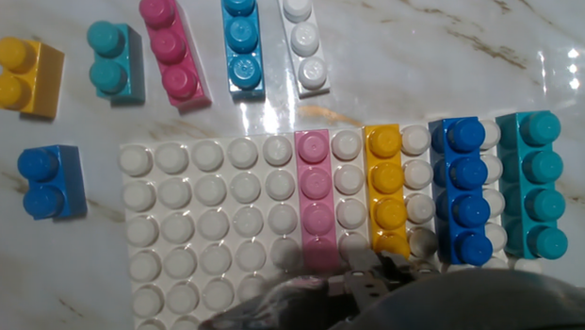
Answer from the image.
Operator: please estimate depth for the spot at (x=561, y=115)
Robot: 42.9 centimeters
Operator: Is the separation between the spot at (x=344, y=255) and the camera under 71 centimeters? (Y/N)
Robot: Y
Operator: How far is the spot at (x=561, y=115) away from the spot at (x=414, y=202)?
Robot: 18.5 centimeters
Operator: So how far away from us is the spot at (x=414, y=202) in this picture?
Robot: 39.2 centimeters
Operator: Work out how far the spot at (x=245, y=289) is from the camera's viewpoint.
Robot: 39.3 centimeters
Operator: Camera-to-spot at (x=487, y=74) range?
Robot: 42.8 centimeters
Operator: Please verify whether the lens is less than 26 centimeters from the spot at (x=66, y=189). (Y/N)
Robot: N
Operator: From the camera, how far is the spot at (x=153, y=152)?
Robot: 39.0 centimeters
